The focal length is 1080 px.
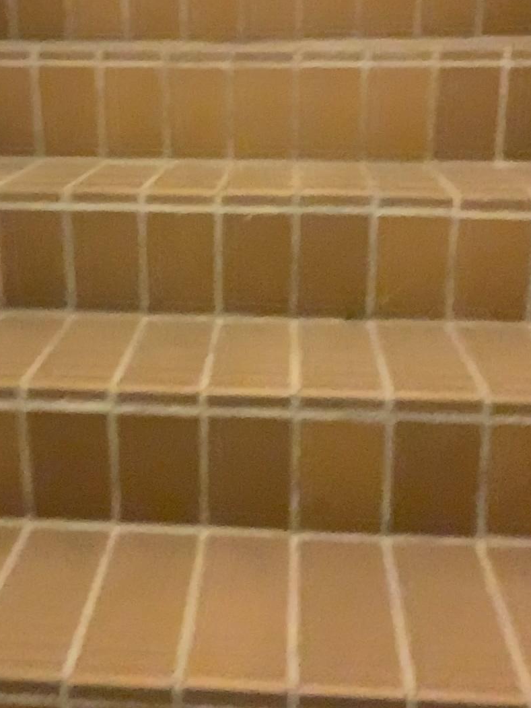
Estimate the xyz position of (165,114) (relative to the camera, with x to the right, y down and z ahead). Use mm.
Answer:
(-161, -389, 1732)

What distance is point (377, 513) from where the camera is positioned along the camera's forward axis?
132 cm

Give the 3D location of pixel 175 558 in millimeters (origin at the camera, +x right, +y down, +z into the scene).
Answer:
(-101, 228, 1240)

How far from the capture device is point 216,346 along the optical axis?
4.56 feet

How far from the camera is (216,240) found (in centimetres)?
150

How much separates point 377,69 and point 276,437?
68 centimetres

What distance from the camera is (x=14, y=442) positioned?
4.32 feet

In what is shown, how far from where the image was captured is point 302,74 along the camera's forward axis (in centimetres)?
169

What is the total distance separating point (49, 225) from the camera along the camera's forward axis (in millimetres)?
1501

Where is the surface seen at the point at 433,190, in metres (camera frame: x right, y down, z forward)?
(0.23, -0.23, 1.50)

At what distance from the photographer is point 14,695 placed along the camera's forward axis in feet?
3.52

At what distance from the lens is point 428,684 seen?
1064 mm

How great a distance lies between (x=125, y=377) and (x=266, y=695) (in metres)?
0.41

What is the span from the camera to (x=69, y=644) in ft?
3.62
